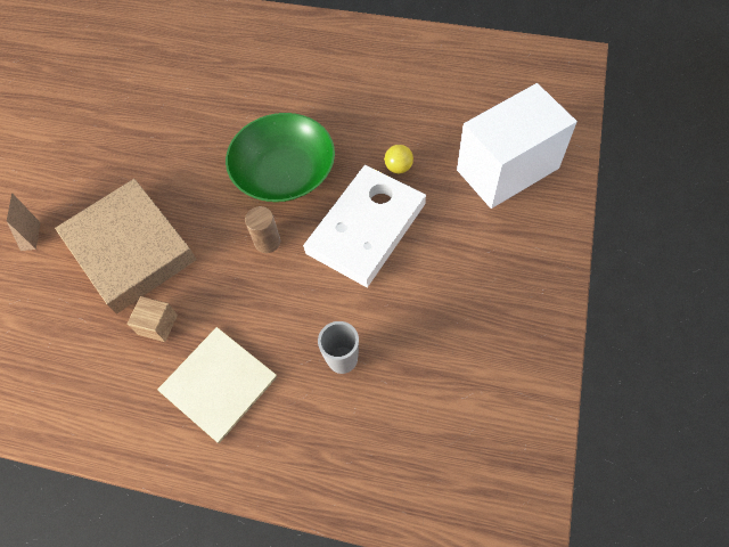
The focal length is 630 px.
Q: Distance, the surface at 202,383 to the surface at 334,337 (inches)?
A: 6.6
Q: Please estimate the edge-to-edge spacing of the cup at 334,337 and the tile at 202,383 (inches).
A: 2.5
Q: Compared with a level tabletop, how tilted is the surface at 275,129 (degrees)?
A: 46
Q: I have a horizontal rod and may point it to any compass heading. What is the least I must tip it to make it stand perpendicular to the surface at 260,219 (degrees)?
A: 90
